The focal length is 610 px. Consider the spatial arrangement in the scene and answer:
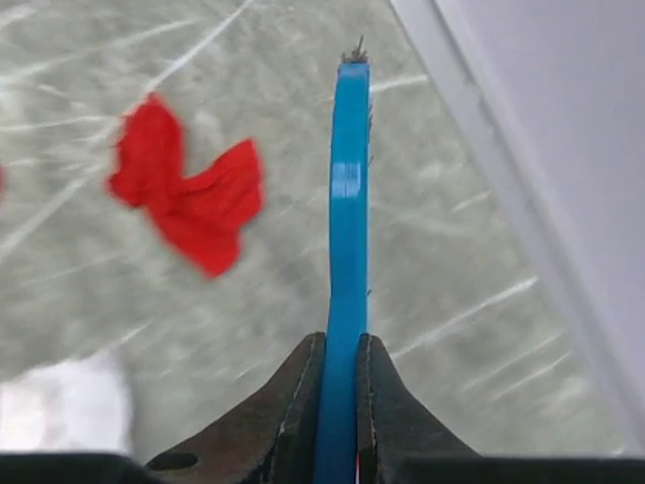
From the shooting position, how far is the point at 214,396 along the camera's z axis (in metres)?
0.30

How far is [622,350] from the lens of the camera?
43.9 cm

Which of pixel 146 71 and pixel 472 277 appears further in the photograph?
pixel 472 277

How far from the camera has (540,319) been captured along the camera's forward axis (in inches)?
15.67

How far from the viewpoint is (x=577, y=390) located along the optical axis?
41.4cm

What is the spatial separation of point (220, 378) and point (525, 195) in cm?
22.6

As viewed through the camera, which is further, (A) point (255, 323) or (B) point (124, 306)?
(A) point (255, 323)

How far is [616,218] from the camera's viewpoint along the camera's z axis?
355 millimetres

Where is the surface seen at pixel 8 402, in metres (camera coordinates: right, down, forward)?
(-0.134, 0.069, 0.264)

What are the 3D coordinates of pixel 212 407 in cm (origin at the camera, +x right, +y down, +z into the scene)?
(-5.5, 8.3, 30.5)

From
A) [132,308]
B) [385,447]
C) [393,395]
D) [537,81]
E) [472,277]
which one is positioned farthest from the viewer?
[472,277]

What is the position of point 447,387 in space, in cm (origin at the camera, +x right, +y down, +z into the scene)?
(7.7, 8.9, 36.6)

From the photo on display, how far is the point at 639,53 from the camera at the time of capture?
10.93 inches

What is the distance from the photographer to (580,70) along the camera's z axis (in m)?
0.31

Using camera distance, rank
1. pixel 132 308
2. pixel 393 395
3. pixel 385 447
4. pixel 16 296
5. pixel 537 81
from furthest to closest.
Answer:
pixel 537 81 > pixel 132 308 > pixel 16 296 > pixel 393 395 > pixel 385 447

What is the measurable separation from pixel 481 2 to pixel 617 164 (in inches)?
4.62

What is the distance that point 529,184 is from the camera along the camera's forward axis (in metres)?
0.40

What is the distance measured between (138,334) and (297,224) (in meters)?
0.10

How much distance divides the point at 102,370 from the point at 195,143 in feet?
0.37

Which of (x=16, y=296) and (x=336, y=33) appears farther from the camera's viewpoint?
(x=336, y=33)

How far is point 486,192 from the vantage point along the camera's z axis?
1.234 ft

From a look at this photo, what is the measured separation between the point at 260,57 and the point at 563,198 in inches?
8.45

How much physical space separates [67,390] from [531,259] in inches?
11.19
